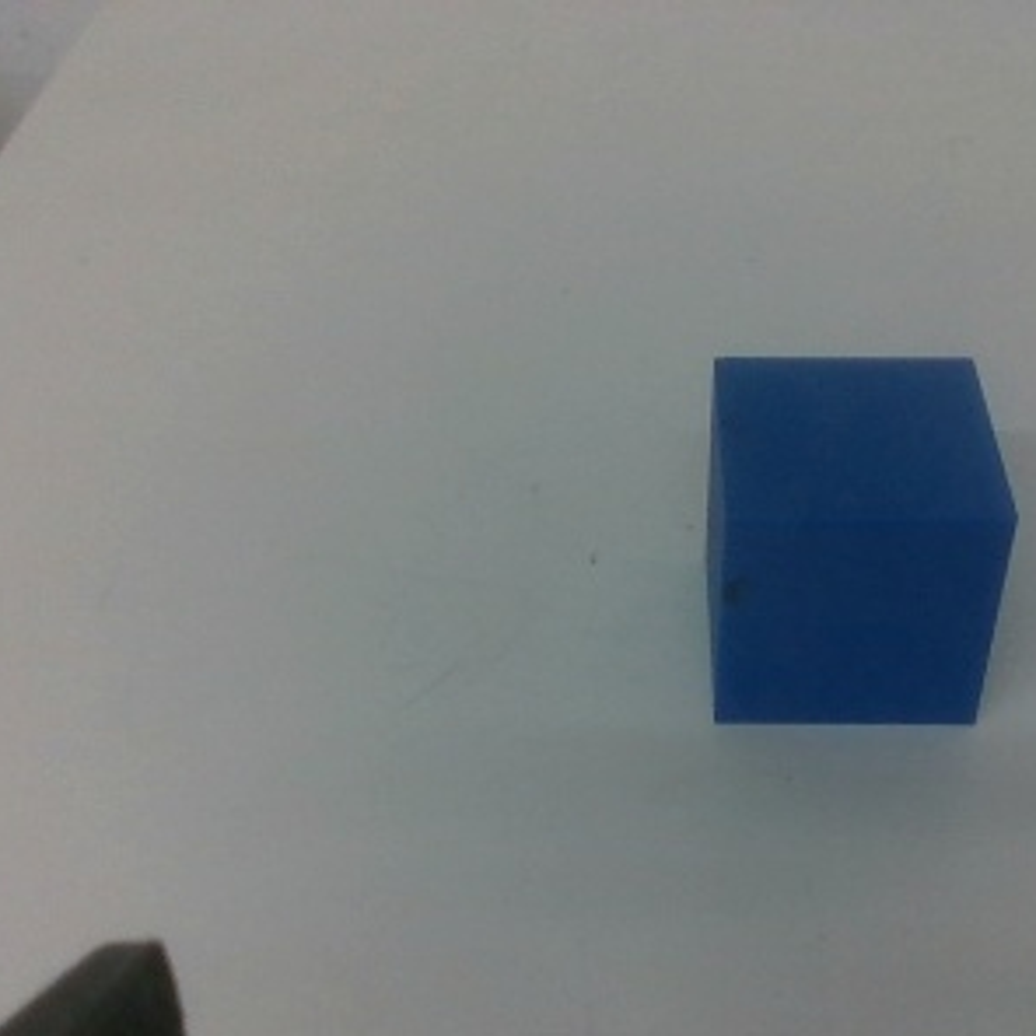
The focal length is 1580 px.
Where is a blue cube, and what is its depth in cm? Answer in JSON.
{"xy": [862, 505], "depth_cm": 25.7}
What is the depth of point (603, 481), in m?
0.347
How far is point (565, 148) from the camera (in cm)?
47.0
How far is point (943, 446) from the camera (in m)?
0.268
